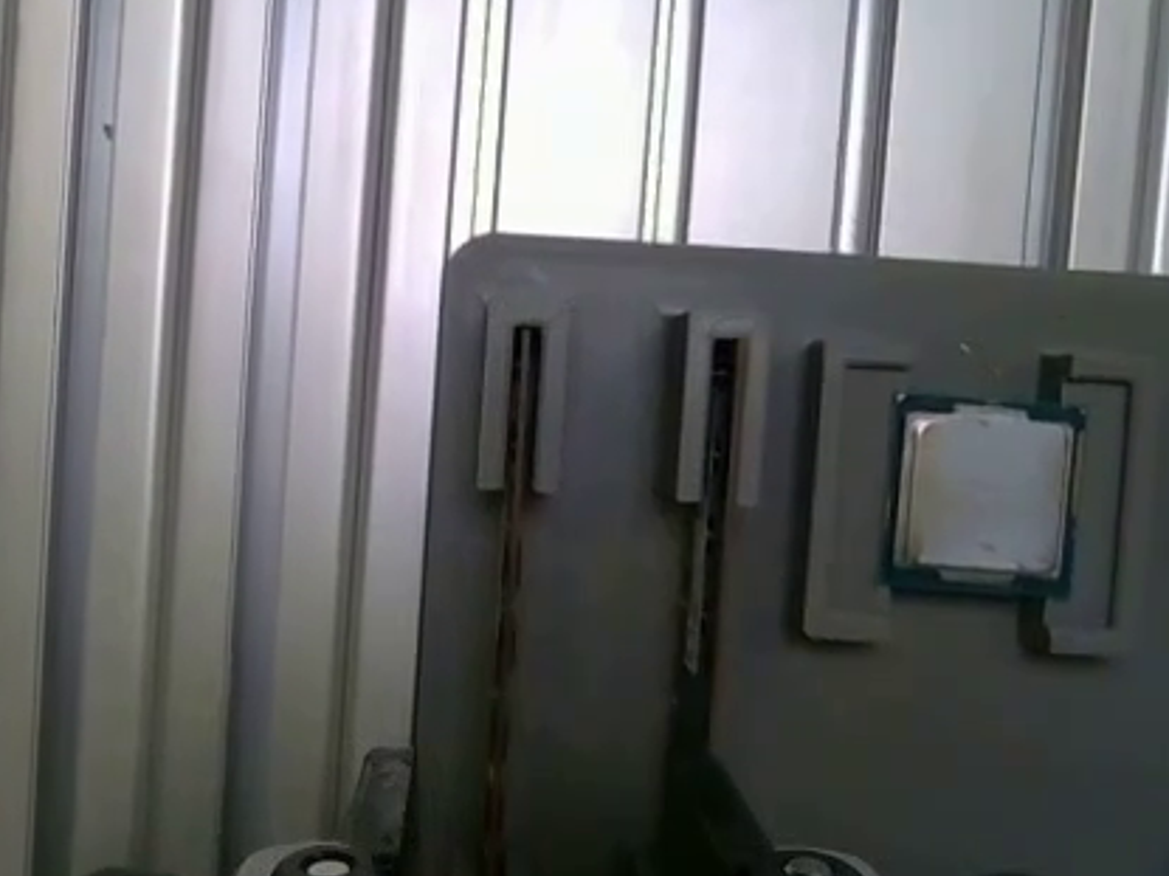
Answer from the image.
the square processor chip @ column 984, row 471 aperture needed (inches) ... 1.3
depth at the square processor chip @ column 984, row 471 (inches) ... 8.2
